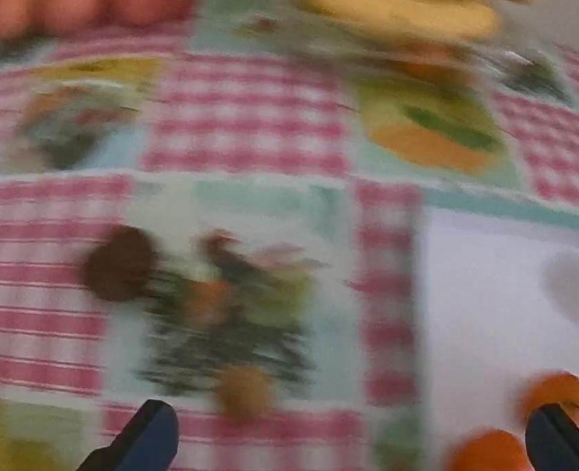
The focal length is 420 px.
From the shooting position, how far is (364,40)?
25.5 cm

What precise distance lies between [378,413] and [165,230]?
141mm

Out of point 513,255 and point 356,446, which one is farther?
point 513,255

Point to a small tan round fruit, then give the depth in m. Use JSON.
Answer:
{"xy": [244, 392], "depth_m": 0.160}

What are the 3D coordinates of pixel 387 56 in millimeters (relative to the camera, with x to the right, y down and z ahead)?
(61, -121, 257)

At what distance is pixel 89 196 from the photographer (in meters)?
0.225

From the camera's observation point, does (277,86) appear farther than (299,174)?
Yes

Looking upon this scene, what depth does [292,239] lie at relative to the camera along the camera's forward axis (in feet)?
0.720

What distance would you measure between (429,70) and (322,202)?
14.9cm

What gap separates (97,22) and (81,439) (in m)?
0.337

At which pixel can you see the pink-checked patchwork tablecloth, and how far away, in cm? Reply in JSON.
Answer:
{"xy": [246, 120], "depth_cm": 25.6}

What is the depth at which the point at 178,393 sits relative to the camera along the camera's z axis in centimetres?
17.7

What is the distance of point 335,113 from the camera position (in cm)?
26.4

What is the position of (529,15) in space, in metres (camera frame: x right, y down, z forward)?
(0.250, -0.252, 0.361)

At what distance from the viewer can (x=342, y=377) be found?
18.5 cm

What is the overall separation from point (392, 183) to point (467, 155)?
65 millimetres

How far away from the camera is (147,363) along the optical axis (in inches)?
7.22

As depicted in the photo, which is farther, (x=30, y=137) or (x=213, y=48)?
(x=213, y=48)

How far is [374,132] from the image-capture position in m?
0.258
